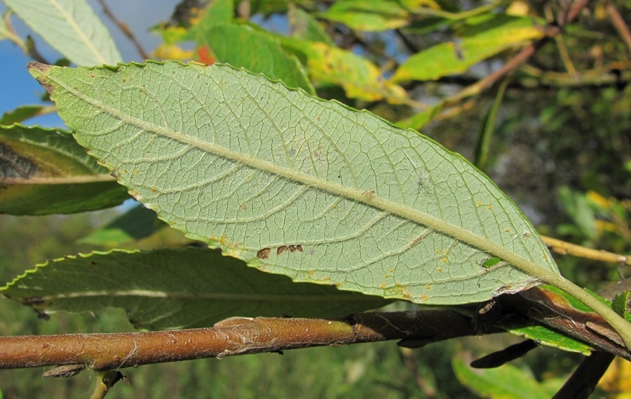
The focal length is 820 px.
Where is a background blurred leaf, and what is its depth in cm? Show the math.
Pixel: (469, 46)
Edges: (392, 79), (535, 21)
Size in the image = √((535 − 392)² + (79 − 21)²) = 154 px
True size ≈ 3.9 cm
Distance = focal length × true size ÷ size in the image = 820 × 3.9 ÷ 154 = 20.8 cm
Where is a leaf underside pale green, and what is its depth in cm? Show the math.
Pixel: (299, 180)
Edges: (34, 74), (555, 272)
Size in the image = √((555 − 34)² + (272 − 74)²) = 557 px
True size ≈ 7.3 cm
Distance = focal length × true size ÷ size in the image = 820 × 7.3 ÷ 557 = 10.7 cm
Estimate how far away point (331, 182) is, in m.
0.107
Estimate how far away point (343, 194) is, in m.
0.107
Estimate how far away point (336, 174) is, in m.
0.107
